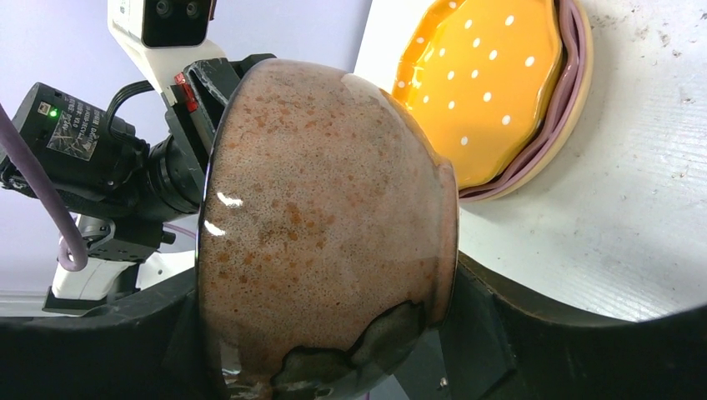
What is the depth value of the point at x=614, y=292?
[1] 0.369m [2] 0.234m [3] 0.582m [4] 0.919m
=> 2
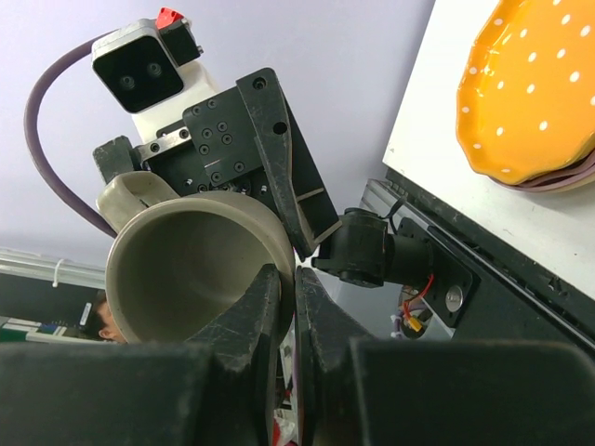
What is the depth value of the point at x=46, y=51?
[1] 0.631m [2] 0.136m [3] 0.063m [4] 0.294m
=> 1
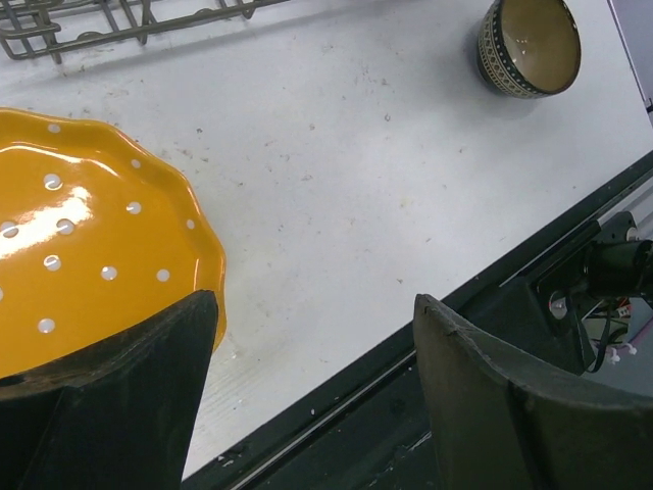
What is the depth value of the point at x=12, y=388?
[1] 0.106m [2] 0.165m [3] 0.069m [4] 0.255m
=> 3
